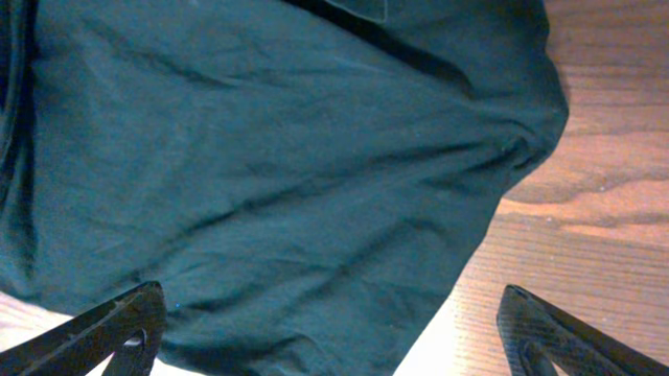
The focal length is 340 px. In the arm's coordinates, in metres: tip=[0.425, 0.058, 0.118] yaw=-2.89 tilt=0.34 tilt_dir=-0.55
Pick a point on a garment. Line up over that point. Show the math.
Garment: pixel (275, 147)
Spot straight below the gripper: (379, 205)
Offset right in the image ≈ -0.071 m
Offset up in the image ≈ 0.035 m
Image right, in the arm's axes = (cos(yaw), sin(yaw)) = (cos(-2.89), sin(-2.89)) = (-0.969, -0.249)
Image up, in the arm's axes = (-sin(yaw), cos(yaw)) = (0.249, -0.969)
Move = offset right * image right + offset up * image up = -0.071 * (-0.969, -0.249) + 0.035 * (0.249, -0.969) = (0.078, -0.016) m
Goal = tip + move = (0.425, 0.058) + (0.078, -0.016) = (0.503, 0.042) m
Length of the move = sqrt(0.078^2 + (-0.016)^2) = 0.080 m
Lined up before moving (within 0.02 m)? 0.080 >= 0.02, so no
